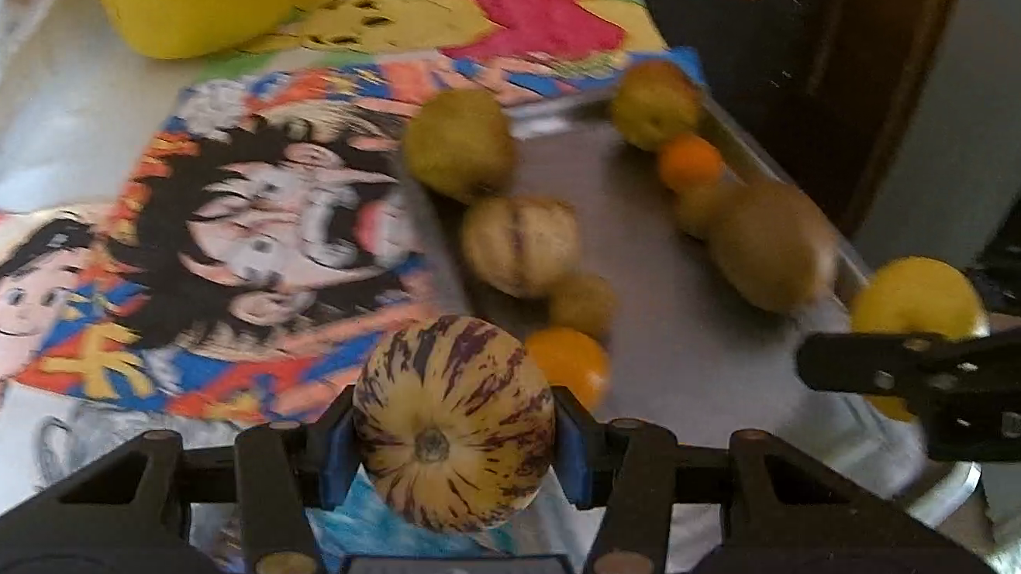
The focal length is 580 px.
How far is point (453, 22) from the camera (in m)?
0.463
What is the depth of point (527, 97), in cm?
34.5
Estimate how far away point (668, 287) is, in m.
0.253
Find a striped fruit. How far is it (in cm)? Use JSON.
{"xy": [452, 403], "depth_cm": 11.4}
